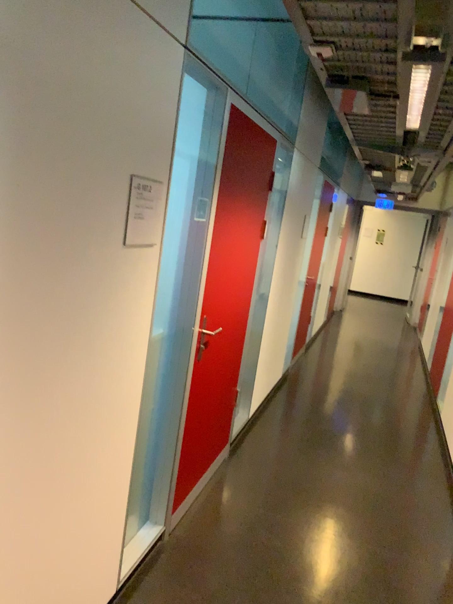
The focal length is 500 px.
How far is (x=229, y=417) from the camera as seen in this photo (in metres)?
3.37

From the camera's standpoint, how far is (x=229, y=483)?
10.1 ft

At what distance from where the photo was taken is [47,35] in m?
1.06

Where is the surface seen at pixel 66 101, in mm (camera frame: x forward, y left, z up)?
(1162, 369, 448)

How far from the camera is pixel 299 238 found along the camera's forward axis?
15.0ft

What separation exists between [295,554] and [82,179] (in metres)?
2.14

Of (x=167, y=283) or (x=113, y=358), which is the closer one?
(x=113, y=358)

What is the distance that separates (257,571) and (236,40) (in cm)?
334

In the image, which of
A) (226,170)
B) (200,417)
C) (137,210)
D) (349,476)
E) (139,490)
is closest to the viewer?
(137,210)

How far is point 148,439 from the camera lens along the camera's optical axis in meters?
2.31

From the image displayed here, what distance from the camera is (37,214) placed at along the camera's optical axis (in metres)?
1.15

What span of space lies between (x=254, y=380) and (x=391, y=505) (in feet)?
4.36

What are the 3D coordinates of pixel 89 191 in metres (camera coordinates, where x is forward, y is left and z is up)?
(1.33, 0.36, 0.28)

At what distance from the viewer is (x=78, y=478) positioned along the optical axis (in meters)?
1.56

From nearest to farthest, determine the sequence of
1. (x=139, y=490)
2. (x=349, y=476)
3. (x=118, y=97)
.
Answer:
(x=118, y=97) < (x=139, y=490) < (x=349, y=476)

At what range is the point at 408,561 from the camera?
2598 mm

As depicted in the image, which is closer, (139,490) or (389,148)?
(139,490)

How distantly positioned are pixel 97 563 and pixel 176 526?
84cm

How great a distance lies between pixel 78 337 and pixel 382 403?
159 inches

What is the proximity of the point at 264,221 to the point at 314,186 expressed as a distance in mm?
1410

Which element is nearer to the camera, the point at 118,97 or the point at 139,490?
the point at 118,97

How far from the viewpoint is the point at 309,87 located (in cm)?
384

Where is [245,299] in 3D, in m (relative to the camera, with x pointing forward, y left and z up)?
(3.15, -0.12, -0.03)
